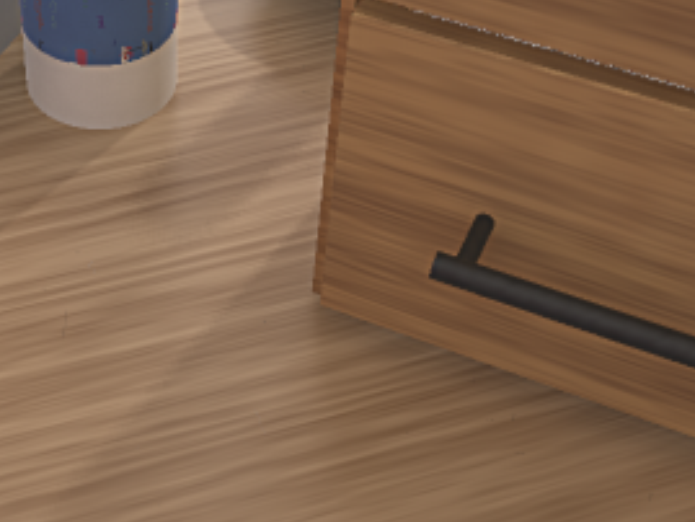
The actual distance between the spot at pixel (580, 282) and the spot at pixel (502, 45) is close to eleven centimetres.
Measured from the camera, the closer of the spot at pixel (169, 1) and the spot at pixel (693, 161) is the spot at pixel (693, 161).
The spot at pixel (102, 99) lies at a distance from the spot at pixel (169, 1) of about six centimetres.
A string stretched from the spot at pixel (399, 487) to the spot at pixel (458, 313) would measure eight centimetres.
